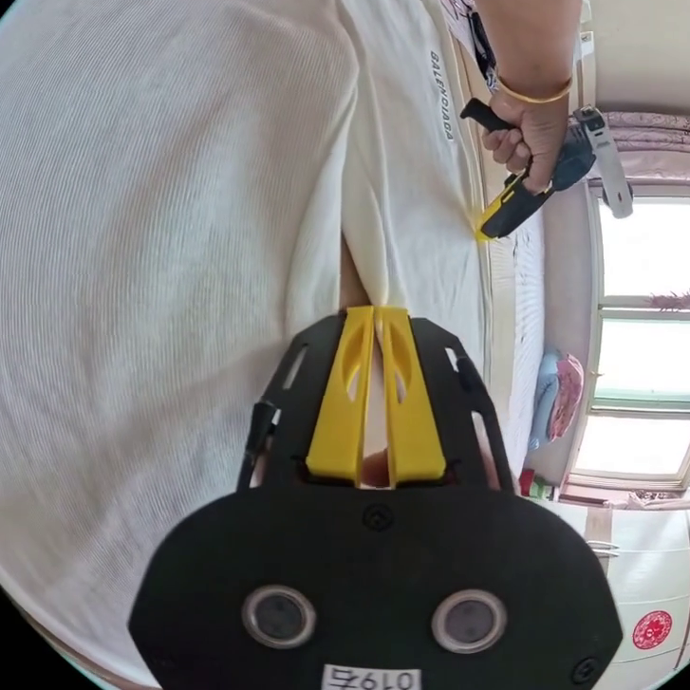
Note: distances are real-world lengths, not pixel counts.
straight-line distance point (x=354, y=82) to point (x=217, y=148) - 0.11 m
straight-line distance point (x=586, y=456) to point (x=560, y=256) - 2.25 m
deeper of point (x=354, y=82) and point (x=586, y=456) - point (x=586, y=456)
